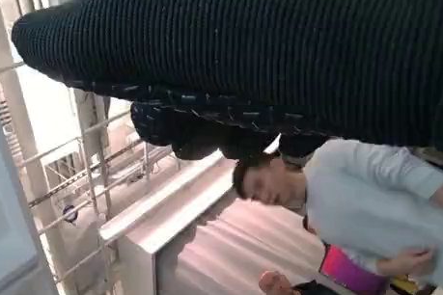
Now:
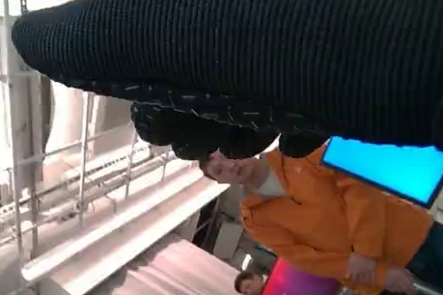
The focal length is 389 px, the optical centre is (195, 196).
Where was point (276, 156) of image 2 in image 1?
hidden
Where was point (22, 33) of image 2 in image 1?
on the gripper
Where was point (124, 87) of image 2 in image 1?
on the gripper
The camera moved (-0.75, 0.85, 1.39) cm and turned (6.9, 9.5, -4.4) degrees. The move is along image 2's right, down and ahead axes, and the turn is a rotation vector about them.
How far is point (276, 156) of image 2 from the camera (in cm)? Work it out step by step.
In image 1: hidden, so can't triangulate
Depth: about 114.1 cm
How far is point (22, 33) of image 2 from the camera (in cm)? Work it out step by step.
In image 1: it moves with the camera, so can't triangulate
Depth: about 8.5 cm
